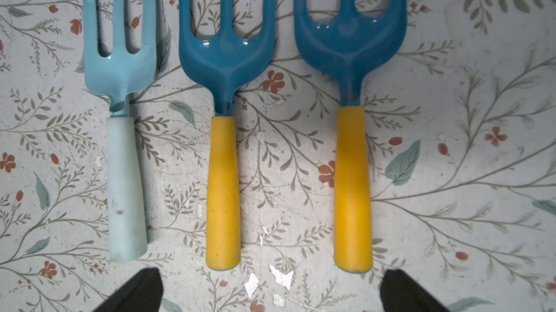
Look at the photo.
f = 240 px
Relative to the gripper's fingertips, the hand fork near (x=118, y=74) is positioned 124 millimeters left, 47 millimeters up and 132 millimeters forward.
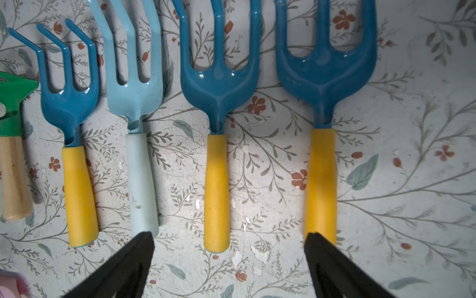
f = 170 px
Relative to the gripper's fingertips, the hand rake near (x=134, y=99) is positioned 98 millimeters left, 52 millimeters up and 105 millimeters forward.
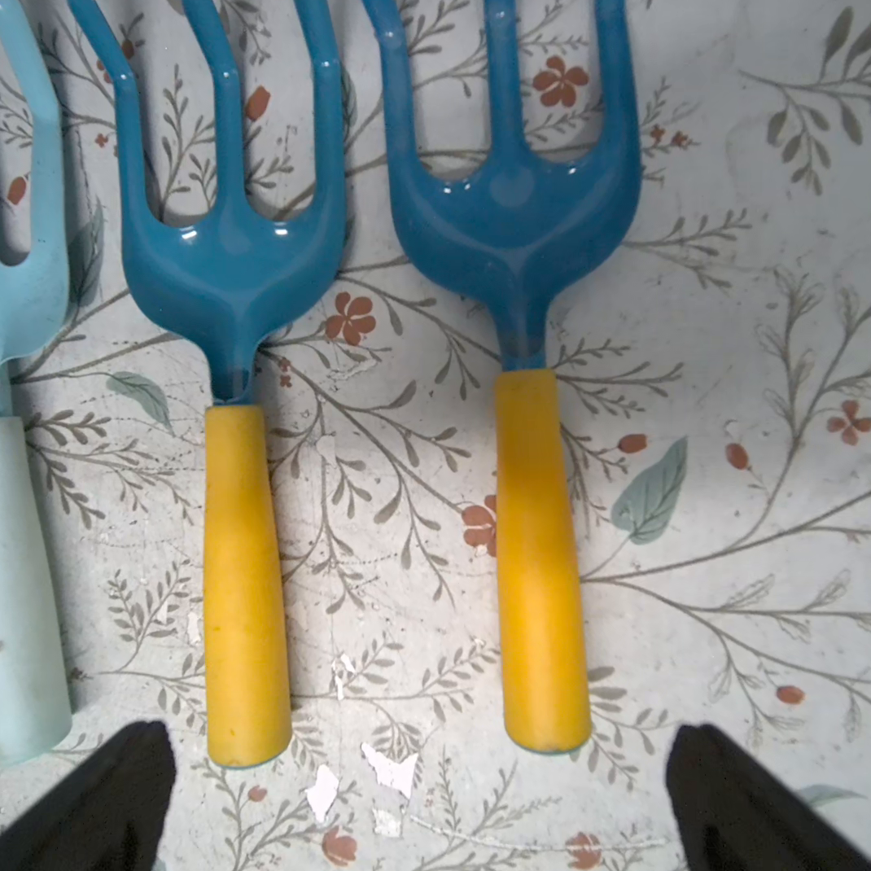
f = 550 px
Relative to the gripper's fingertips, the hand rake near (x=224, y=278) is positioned 65 millimeters left, 54 millimeters up and 112 millimeters forward.
